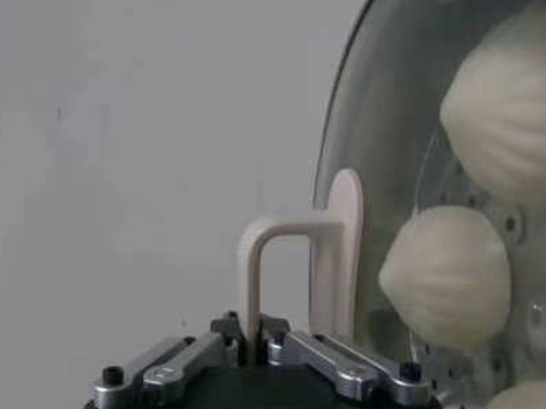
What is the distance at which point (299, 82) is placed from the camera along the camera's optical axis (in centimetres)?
48.3

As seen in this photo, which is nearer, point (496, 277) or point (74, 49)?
point (496, 277)

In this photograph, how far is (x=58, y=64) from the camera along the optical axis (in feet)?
1.458

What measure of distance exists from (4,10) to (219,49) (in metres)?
0.222

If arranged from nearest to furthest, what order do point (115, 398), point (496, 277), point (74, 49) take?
point (115, 398)
point (496, 277)
point (74, 49)

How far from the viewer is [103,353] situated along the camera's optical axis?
47.6 cm

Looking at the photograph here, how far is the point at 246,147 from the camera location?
486mm

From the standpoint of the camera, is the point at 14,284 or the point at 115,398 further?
the point at 14,284

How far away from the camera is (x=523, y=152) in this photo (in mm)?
197

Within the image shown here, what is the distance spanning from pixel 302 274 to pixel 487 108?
0.327m

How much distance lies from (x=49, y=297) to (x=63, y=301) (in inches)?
0.62

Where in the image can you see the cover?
(363, 141)

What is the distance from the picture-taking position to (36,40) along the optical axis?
43.9 cm

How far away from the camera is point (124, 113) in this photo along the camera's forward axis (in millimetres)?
460

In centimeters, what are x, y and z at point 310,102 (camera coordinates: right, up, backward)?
(3.8, 10.6, -48.5)

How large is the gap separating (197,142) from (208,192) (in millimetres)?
55

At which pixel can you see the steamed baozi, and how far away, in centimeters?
(447, 277), 25.6 centimeters

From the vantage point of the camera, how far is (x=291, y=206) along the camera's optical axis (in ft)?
1.635

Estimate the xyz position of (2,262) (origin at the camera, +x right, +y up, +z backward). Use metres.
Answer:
(-0.297, -0.063, -0.459)
